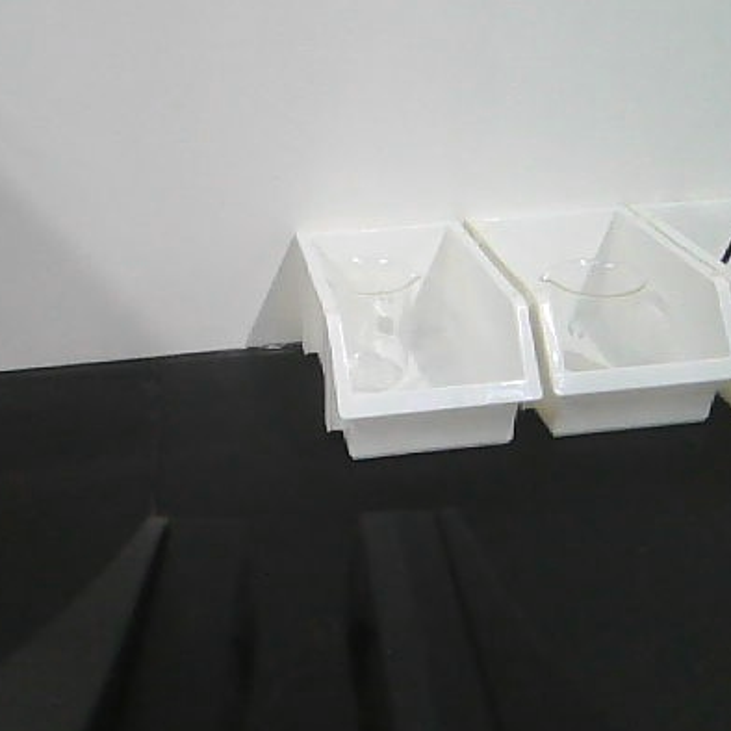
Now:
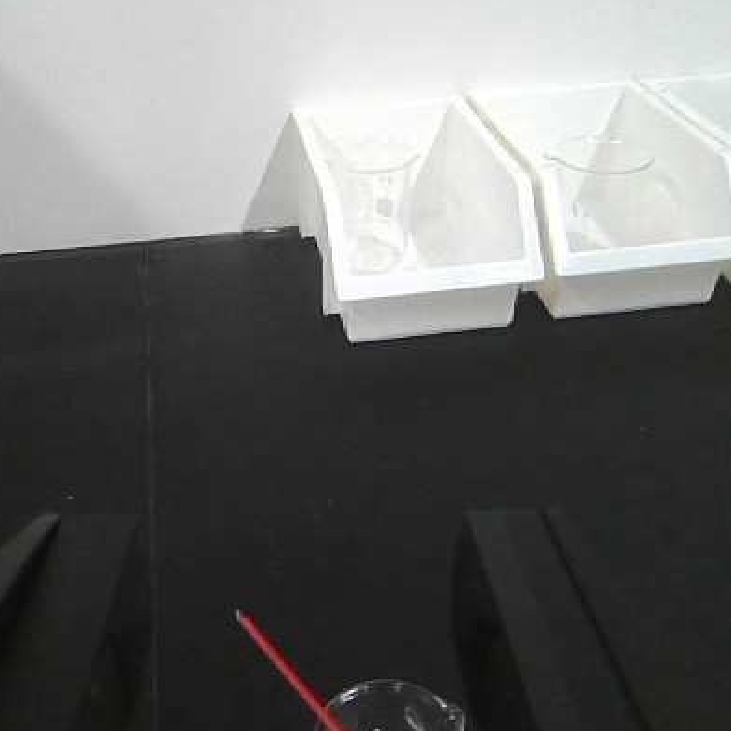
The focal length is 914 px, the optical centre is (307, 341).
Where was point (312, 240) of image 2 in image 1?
[315, 356]
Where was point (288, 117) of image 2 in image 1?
[291, 239]
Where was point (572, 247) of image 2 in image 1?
[570, 367]
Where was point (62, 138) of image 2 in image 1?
[74, 258]
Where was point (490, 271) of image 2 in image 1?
[490, 390]
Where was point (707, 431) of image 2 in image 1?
[710, 553]
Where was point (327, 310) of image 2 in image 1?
[330, 427]
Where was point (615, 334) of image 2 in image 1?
[614, 453]
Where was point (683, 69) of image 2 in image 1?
[671, 196]
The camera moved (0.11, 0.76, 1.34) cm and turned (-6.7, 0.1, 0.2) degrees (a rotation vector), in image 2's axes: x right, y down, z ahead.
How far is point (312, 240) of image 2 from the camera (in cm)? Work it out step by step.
Match in image 1: (315, 356)
Lens distortion: small
Without the rotation = (315, 356) rotated by (6.7, -0.1, -0.2) degrees = (313, 249)
Parallax in y = 249 - 240 = 9 px, too small to triangulate
Depth by eye ≈ 83.6 cm
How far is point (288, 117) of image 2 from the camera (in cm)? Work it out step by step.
Match in image 1: (291, 239)
Lens distortion: small
Without the rotation = (291, 239) rotated by (6.7, -0.1, -0.2) degrees = (289, 129)
Parallax in y = 129 - 117 = 12 px
Pixels from centre = 129 - 341 = -212 px
Depth = (focal length · move down - pixels from centre · move ahead) / parallax = (914 · 0.76 - (-212) · 1.34) / 12 = (694.64 - (-284.08)) / 12 = 978.72 / 12 = 81.6 cm
